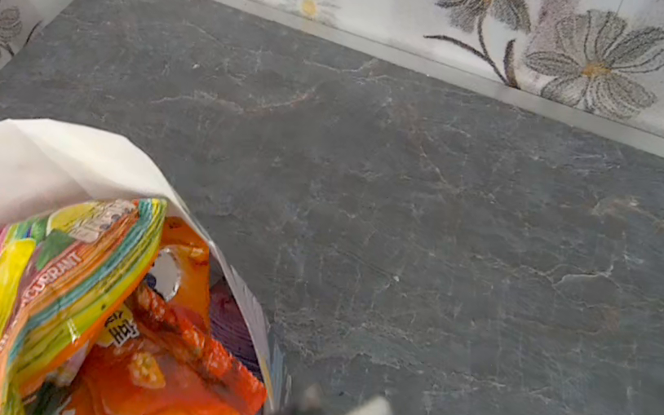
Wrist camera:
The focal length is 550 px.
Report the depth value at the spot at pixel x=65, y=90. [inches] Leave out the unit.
23
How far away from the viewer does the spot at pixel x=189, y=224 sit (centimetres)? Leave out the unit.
23
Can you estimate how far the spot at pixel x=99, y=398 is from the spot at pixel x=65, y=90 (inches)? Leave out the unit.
19
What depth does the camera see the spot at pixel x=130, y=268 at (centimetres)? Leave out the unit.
21
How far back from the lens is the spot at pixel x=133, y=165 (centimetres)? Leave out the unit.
22
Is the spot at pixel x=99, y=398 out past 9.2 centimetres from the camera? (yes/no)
Yes
